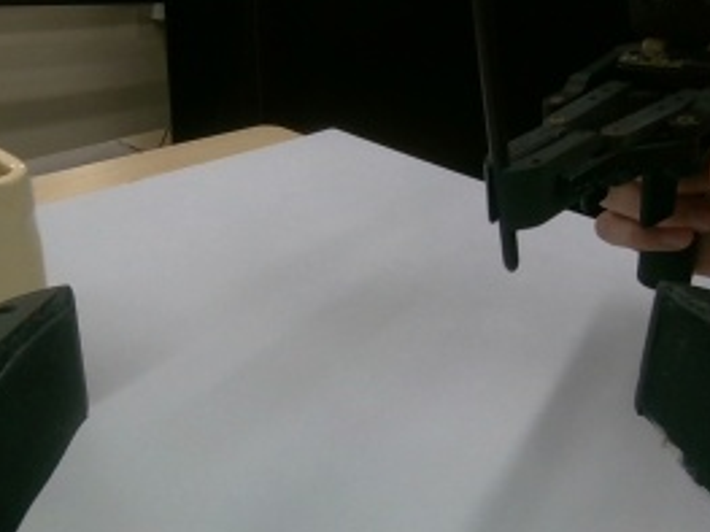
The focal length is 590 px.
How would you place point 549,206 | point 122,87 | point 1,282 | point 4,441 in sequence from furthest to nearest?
point 122,87, point 1,282, point 549,206, point 4,441

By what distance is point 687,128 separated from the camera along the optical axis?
8.09 inches

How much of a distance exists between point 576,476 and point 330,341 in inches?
5.57

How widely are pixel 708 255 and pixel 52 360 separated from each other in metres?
0.289

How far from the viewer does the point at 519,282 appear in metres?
0.432

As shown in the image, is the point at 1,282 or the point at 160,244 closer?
the point at 1,282

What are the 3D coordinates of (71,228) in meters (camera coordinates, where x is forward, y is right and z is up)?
(0.409, -0.206, 0.027)

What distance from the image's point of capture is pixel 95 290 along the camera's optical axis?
34.7 centimetres

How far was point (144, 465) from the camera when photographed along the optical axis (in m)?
0.244

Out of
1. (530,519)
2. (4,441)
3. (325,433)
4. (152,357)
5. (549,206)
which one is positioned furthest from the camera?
(152,357)

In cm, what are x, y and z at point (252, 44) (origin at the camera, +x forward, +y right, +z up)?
(146.7, -26.3, 56.2)

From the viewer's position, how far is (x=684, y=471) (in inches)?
11.53

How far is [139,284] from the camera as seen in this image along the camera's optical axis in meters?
0.360

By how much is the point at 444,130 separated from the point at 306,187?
0.774 meters

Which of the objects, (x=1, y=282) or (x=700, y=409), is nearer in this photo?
(x=700, y=409)

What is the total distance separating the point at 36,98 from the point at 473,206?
1.384 metres

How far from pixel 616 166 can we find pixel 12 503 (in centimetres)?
20.4

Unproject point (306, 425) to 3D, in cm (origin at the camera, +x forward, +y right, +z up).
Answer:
(28.1, -2.4, -7.7)

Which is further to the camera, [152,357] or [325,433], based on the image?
[152,357]

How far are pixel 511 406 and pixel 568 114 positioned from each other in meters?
0.158

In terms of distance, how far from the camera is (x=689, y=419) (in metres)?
0.079

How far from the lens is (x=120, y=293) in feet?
1.145

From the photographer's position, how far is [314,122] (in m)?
1.472
